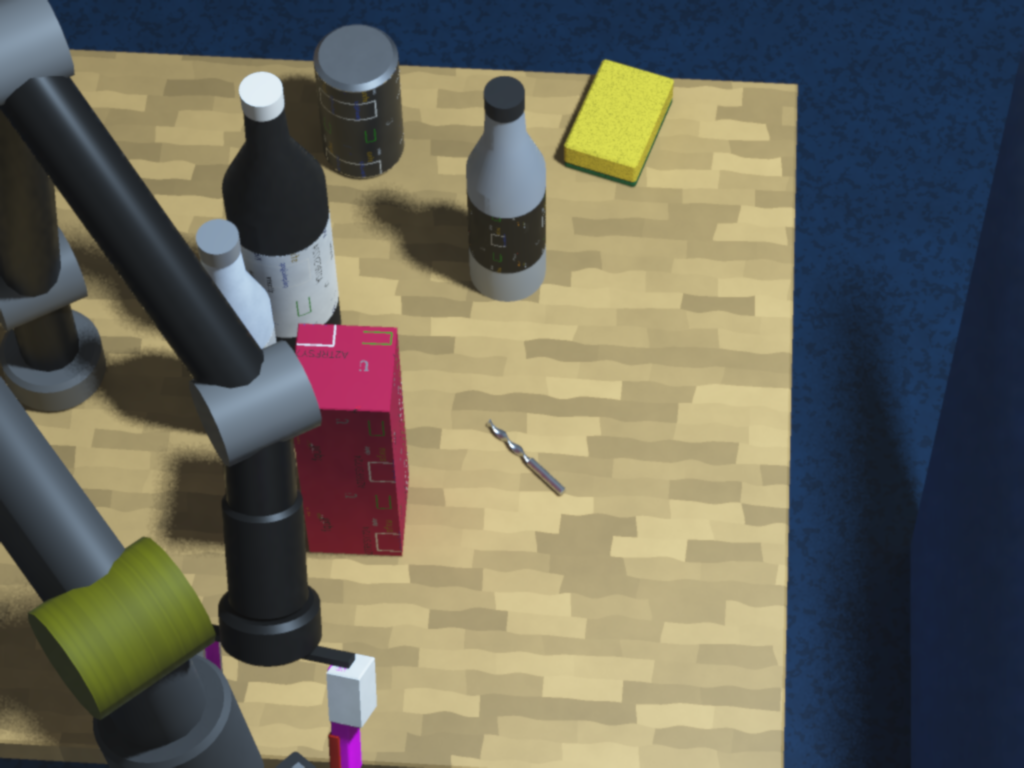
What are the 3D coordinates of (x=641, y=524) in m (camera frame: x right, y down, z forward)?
(0.097, 0.105, 2.179)

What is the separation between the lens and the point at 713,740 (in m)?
2.087

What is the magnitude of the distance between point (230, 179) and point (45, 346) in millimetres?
207

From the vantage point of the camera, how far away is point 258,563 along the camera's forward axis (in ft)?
6.128

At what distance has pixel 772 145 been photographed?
7.747ft

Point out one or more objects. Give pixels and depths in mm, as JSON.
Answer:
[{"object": "bottle", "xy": [281, 214], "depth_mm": 2091}, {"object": "can", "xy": [359, 100], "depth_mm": 2256}]

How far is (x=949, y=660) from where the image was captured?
104.16 inches

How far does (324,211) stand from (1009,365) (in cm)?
58.2

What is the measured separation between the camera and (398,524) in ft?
6.970

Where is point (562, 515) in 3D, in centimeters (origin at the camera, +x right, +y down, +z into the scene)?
(3.8, 9.9, 218.4)

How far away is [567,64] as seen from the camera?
341.3 centimetres

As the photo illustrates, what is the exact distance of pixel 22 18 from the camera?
1731 mm

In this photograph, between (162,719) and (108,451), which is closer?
(162,719)

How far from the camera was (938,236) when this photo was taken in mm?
3280

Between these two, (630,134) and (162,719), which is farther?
(630,134)

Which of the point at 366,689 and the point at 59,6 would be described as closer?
the point at 366,689

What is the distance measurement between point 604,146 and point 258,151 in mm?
370

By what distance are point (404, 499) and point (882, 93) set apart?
1.391 meters
